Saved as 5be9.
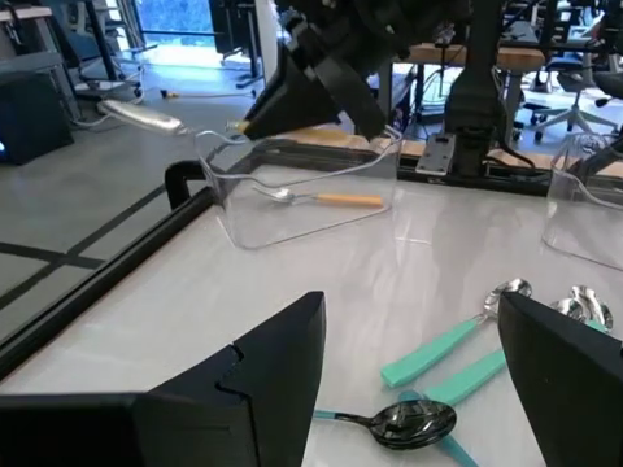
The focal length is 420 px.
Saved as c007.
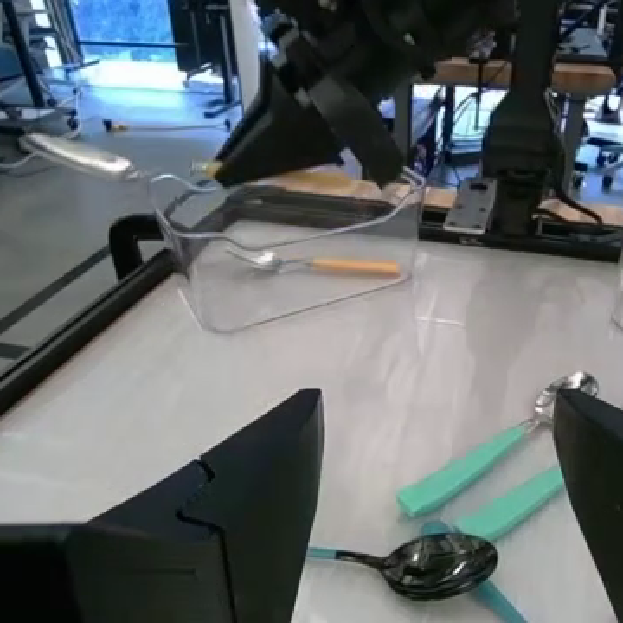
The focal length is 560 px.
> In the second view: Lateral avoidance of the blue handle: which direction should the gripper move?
left
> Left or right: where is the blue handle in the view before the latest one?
right
